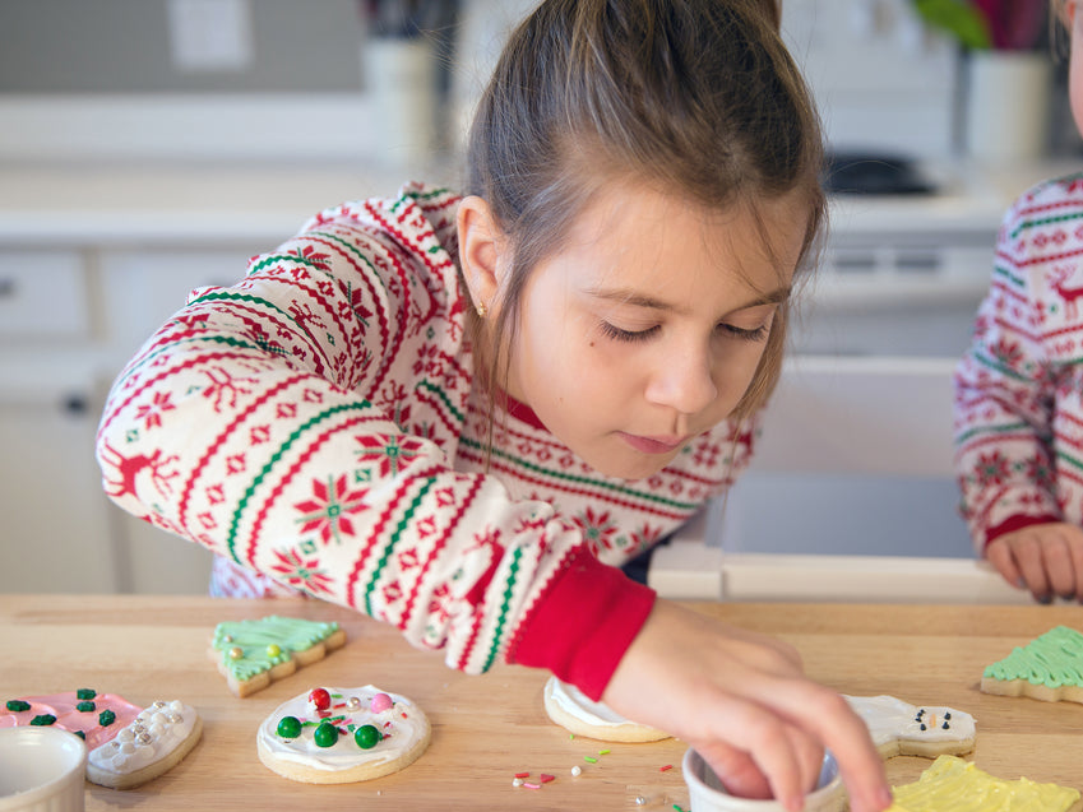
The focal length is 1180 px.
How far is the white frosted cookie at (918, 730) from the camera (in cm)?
71.9
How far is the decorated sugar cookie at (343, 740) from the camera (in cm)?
70.8
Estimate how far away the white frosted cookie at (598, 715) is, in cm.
73.3
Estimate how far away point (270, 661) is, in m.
0.82
